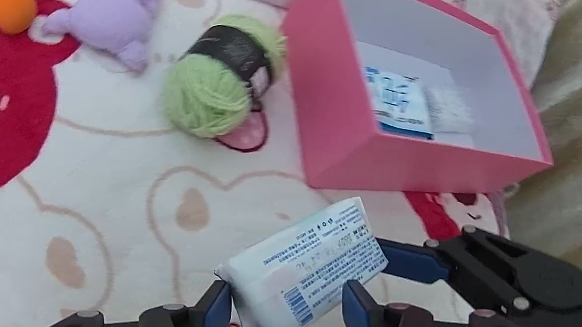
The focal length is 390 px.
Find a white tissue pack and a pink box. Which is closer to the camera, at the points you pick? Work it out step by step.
White tissue pack: pixel (290, 277), depth: about 15.3 cm
Pink box: pixel (348, 149), depth: about 29.0 cm
Depths: 15.3 < 29.0
Closer to the camera: white tissue pack
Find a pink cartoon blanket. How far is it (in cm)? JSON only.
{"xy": [31, 187], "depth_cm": 24.1}
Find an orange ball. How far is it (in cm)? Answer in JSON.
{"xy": [13, 8], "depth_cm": 24.5}
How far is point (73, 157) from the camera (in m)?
0.264
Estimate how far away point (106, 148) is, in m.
0.280
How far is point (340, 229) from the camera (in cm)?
17.1
